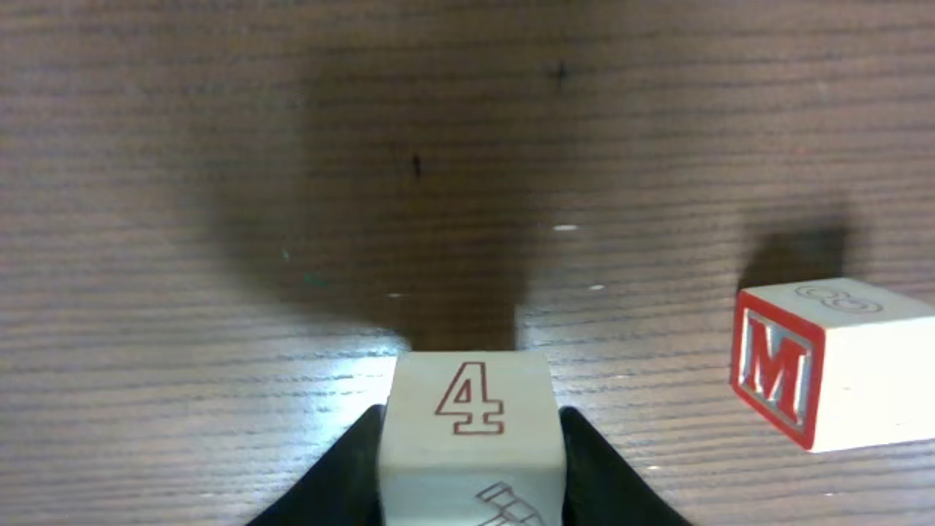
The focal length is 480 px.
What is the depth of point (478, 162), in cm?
11.1
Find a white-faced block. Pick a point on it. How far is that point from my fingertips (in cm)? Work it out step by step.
Where the fingertips would meet: at (466, 432), depth ~ 9.5 cm
White-faced block: at (472, 443), depth ~ 7.6 cm
Forward = object depth - fingertip depth = 7.6 - 9.5 = -1.9 cm
Right of the fingertips ~ 0.1 cm
Down from the fingertips ~ -0.5 cm
Total distance = sqrt(forward**2 + right**2 + down**2) = sqrt((-1.9)**2 + 0.1**2 + (-0.5)**2) = 2.0 cm
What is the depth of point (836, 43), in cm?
11.2
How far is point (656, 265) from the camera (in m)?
0.121
